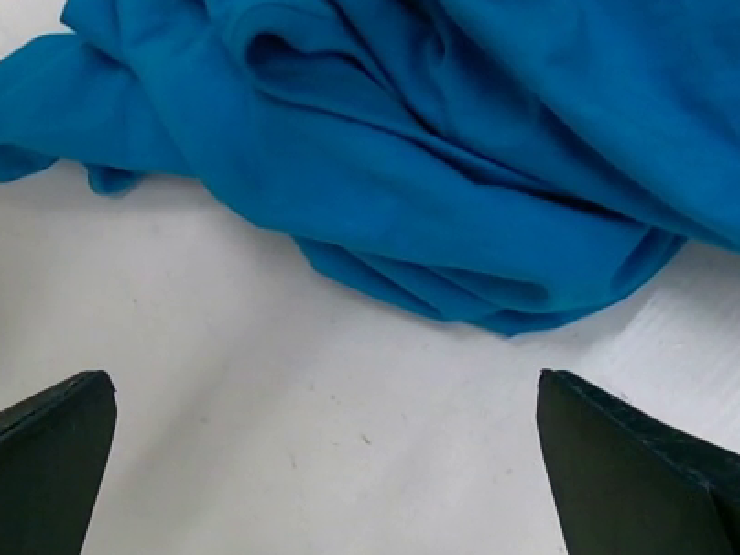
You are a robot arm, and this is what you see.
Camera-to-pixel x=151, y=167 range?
12.1 inches
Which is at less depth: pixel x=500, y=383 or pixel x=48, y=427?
Pixel x=48, y=427
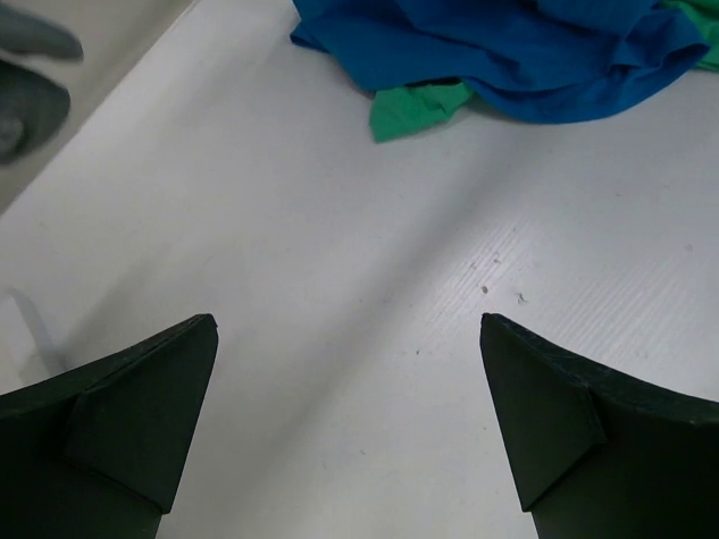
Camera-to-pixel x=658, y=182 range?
13.1 inches
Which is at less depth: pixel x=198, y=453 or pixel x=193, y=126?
Pixel x=198, y=453
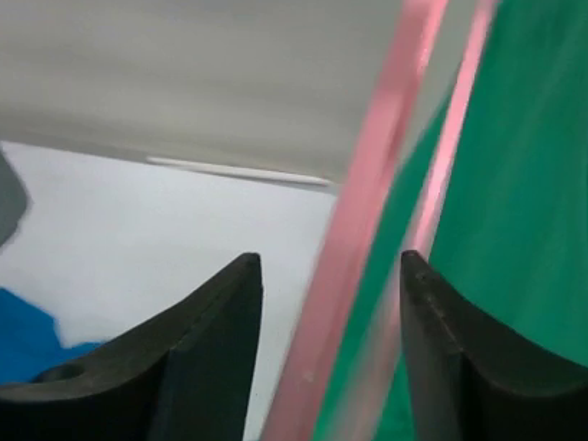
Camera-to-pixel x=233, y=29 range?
23.1 inches
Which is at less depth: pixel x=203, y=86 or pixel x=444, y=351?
Pixel x=444, y=351
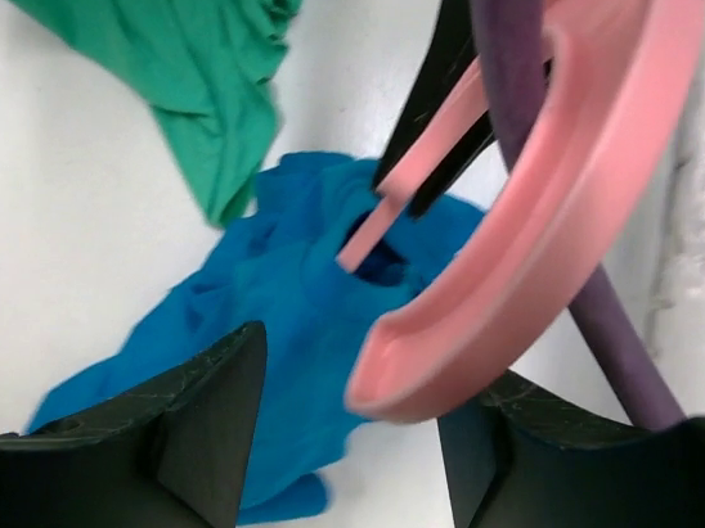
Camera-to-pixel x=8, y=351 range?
18.6 inches
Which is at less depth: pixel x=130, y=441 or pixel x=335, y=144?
Pixel x=130, y=441
